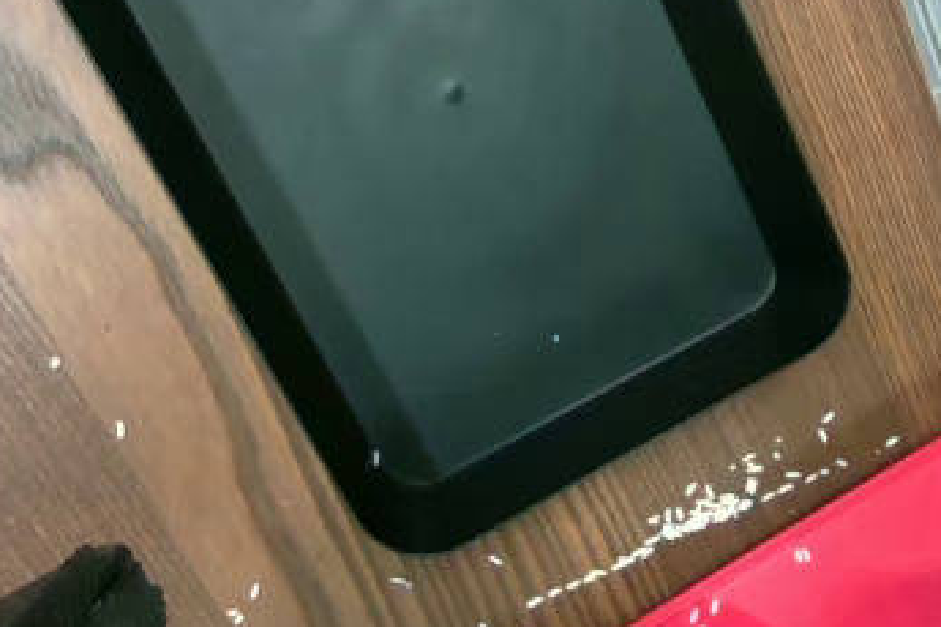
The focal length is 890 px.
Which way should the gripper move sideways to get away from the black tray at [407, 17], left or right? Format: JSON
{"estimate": "right"}
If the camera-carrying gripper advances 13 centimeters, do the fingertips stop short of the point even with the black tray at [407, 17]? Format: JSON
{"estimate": true}
